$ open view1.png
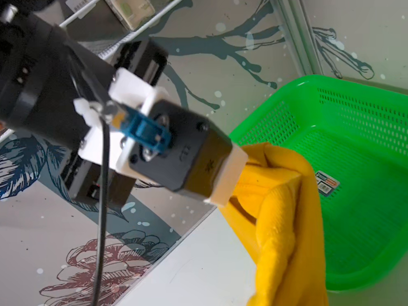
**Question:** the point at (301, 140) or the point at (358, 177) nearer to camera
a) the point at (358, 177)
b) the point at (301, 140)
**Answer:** a

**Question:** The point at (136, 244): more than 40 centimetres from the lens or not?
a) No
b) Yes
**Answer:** b

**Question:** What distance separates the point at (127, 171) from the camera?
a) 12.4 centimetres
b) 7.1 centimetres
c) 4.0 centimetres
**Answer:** a

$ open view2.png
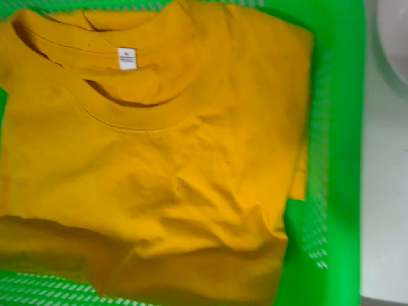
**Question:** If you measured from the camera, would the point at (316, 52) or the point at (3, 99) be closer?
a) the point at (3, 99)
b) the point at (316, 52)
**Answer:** b

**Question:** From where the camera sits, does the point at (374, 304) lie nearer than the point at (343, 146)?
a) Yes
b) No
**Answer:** b

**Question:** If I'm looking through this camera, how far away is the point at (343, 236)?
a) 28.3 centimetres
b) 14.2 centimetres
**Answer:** b

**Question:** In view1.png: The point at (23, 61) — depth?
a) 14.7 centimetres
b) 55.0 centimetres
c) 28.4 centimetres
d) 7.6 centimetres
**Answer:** a

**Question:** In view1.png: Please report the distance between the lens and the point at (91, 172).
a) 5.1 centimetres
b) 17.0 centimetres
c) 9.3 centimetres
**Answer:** b

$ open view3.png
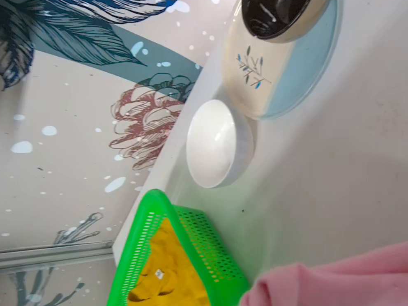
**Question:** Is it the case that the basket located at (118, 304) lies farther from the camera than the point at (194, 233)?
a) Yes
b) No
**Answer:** a

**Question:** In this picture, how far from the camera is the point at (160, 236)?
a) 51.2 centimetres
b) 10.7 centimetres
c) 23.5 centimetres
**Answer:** a

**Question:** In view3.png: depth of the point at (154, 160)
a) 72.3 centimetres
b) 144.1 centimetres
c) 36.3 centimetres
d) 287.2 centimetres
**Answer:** a

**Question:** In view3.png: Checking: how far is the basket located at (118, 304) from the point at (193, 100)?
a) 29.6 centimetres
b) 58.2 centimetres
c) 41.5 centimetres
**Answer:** c

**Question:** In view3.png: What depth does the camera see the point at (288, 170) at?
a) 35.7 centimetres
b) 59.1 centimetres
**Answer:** a

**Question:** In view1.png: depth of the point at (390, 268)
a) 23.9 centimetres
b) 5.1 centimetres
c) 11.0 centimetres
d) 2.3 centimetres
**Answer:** a

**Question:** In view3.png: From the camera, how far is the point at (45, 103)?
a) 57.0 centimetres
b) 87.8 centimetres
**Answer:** a

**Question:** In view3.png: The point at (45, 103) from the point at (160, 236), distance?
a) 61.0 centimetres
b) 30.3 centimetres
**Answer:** b

